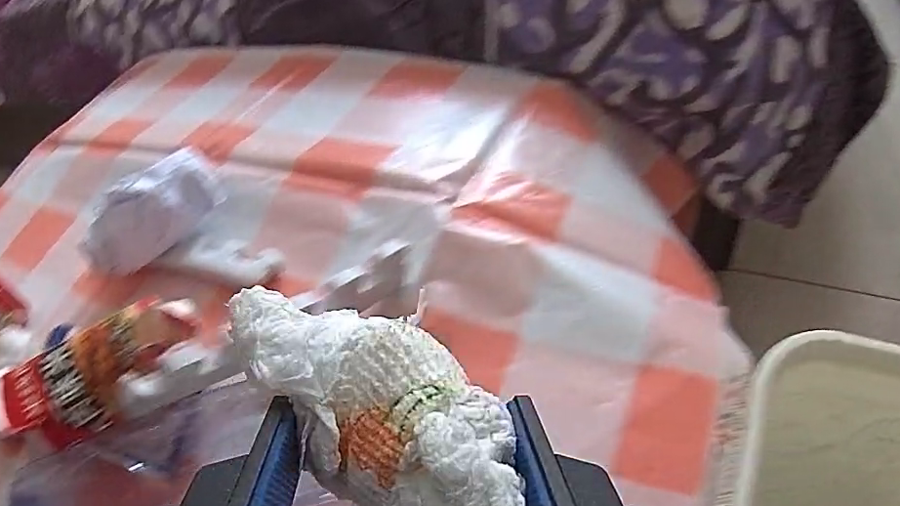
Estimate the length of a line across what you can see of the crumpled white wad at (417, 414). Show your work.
Physical size ≈ 3.3 cm
Opposite edges: (336, 495), (463, 370)
Apparent size = sqrt((463 - 336)^2 + (495 - 370)^2) = 178 px
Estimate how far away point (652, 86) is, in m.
0.422
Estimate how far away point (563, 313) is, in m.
0.277
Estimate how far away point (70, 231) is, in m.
0.404
